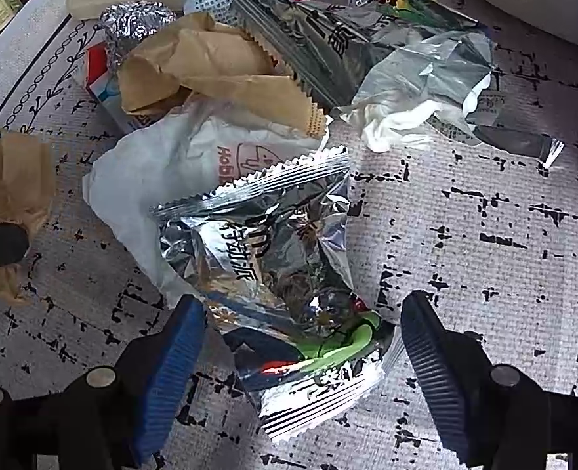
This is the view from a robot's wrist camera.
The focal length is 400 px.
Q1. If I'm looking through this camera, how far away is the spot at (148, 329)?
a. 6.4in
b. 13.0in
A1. a

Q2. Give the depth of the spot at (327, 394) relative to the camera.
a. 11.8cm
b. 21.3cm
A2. a

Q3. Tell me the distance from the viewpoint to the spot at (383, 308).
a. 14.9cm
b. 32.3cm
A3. a

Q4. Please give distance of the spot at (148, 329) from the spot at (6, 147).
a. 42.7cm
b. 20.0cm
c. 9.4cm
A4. c

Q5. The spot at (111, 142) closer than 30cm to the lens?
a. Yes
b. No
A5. a

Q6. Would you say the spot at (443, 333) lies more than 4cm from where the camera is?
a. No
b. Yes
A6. b

